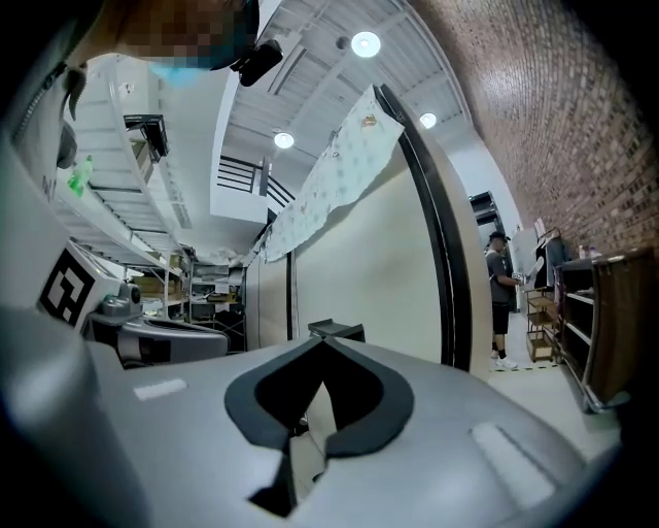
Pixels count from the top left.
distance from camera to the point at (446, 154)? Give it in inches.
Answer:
9.7 in
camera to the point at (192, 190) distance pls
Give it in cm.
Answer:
170.6 cm
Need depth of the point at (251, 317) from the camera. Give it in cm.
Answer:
190.5 cm
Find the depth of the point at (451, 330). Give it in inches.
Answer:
8.6 in
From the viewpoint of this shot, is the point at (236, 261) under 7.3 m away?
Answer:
yes
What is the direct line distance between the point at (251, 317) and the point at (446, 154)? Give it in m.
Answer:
2.301 m
